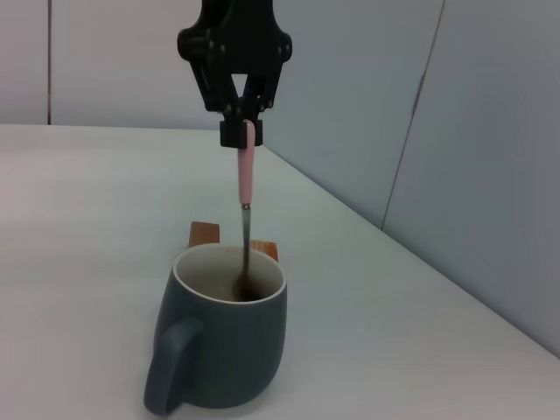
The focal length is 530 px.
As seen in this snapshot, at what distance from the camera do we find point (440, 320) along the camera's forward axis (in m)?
0.526

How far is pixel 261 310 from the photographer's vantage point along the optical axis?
34.1 cm

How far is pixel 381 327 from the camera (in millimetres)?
495

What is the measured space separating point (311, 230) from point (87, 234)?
0.263 meters

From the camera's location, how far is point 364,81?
72.3 cm

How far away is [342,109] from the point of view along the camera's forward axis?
76.6 centimetres

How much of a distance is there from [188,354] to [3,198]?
378 mm

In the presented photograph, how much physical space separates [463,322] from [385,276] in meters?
0.095

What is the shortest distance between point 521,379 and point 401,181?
0.940ft

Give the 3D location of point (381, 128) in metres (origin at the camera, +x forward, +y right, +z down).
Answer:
(0.701, 0.126, -0.110)

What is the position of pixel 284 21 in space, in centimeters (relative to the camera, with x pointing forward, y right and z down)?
(88.2, -0.2, -31.4)

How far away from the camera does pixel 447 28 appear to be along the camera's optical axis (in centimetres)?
60.1

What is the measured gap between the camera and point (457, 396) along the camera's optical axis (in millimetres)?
426

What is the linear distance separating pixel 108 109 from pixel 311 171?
37.0 centimetres

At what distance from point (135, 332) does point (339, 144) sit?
1.477 feet

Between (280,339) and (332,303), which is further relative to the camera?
(332,303)

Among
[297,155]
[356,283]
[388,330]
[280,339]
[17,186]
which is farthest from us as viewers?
[297,155]

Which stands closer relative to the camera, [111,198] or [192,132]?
[111,198]

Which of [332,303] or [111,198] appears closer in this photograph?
[332,303]

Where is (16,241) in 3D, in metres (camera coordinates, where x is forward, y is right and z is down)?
(0.513, -0.258, 0.030)

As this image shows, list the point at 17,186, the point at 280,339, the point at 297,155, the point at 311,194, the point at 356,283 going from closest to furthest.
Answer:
the point at 280,339
the point at 356,283
the point at 17,186
the point at 311,194
the point at 297,155

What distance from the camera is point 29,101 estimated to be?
2.848 ft

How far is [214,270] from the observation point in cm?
40.1
